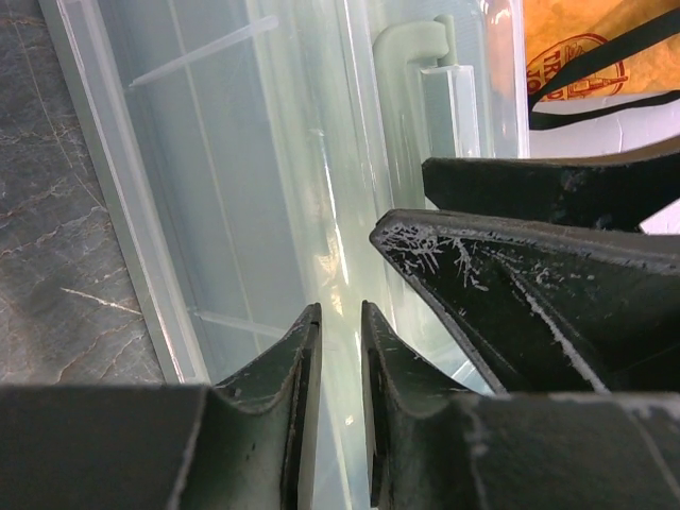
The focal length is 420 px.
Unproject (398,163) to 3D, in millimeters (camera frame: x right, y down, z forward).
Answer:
(21, -36, 163)

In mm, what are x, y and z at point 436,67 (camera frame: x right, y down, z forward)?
(38, -80, 175)

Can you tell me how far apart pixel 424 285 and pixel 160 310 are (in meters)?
0.24

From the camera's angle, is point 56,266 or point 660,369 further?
point 56,266

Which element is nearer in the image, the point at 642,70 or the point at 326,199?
the point at 326,199

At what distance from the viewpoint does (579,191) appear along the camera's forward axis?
0.17 metres

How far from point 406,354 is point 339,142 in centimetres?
7.8

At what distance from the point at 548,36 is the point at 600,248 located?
612 millimetres

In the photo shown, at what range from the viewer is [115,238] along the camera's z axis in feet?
0.93

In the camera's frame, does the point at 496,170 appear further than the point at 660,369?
Yes

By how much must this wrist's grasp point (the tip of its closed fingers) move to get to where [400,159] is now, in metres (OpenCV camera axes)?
(0.023, -0.057, 0.014)

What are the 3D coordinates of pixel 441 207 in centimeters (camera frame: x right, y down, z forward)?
(4.2, -2.2, 18.6)

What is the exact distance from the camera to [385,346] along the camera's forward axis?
0.329 ft

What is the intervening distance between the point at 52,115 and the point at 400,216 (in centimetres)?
24.6

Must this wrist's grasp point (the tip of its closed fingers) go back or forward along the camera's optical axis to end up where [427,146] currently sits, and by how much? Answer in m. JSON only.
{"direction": "forward", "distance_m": 0.029}

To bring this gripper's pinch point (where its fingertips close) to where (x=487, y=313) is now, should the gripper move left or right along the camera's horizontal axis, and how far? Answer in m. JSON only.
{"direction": "right", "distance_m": 0.044}

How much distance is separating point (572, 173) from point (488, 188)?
32mm

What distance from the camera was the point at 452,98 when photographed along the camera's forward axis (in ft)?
0.59

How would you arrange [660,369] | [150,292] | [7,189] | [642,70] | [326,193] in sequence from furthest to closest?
[642,70]
[150,292]
[7,189]
[326,193]
[660,369]

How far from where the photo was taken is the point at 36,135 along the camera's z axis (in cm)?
24.7

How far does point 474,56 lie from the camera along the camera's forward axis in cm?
19.7

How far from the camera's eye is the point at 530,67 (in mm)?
637

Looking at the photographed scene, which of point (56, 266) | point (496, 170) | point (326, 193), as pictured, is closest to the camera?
point (326, 193)

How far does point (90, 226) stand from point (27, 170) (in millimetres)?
47

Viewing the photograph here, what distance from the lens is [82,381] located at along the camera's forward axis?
27.6 centimetres

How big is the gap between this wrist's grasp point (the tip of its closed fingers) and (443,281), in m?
0.04

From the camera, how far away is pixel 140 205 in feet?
0.94
